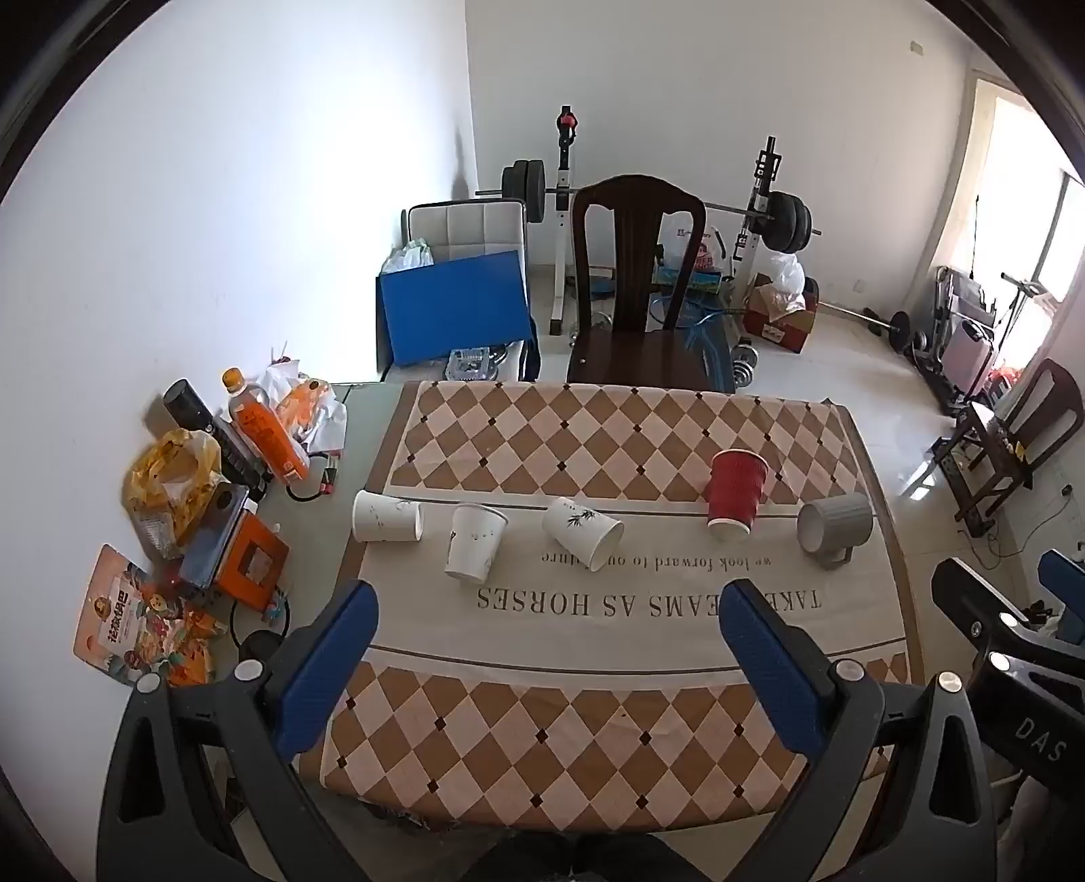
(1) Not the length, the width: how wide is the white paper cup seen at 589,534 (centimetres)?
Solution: 6.2 cm
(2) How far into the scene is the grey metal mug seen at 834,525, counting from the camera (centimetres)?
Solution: 48.9 cm
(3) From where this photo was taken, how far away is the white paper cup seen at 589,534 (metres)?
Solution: 0.510 m
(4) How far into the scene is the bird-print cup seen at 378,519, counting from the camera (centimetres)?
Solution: 53.3 cm
